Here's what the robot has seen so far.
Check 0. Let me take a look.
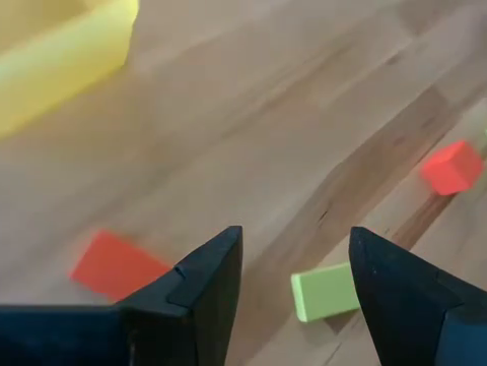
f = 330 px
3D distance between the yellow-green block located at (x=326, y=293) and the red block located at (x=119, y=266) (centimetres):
12.6
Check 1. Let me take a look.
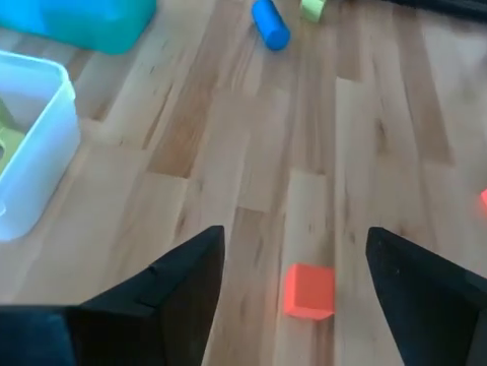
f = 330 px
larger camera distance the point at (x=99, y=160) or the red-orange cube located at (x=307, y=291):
point at (x=99, y=160)
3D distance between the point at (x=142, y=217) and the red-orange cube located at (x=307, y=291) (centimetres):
14.2
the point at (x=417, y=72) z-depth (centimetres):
41.0
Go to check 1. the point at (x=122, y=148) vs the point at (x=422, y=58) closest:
point at (x=122, y=148)
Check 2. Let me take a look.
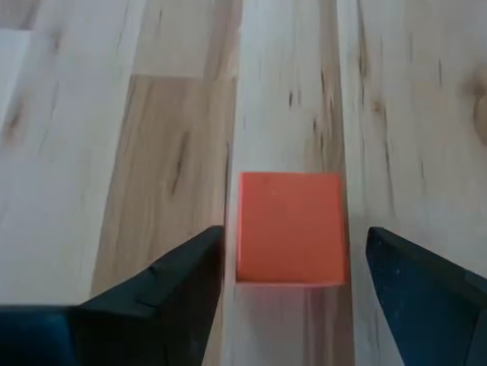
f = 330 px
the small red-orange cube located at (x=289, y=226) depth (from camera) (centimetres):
9.0
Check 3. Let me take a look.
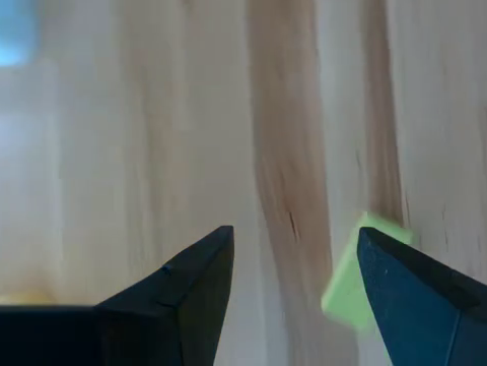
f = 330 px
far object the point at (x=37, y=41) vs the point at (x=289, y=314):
point at (x=37, y=41)
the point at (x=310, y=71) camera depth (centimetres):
20.5
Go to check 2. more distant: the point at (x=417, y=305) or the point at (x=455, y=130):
point at (x=455, y=130)
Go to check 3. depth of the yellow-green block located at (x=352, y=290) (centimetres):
19.3
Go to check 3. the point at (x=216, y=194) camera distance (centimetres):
21.2
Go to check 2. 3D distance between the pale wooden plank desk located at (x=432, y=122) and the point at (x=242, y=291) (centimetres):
10.3
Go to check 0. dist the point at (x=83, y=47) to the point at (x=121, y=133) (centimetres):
5.5
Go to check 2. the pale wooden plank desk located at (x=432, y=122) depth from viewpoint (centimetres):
13.2
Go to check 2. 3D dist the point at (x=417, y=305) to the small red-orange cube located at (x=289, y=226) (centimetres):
3.7
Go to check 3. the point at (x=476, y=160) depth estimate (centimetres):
18.4
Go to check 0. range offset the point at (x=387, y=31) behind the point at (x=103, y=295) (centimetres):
10.9
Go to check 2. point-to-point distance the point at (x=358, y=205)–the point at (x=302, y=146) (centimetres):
3.2
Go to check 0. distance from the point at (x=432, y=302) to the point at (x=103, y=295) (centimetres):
17.7
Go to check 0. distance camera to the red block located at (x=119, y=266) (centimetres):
18.4
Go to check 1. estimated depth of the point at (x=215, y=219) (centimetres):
27.7
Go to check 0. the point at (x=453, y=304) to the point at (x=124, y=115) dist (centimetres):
20.8
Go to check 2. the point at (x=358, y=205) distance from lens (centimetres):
12.0
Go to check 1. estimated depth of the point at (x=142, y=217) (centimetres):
27.2
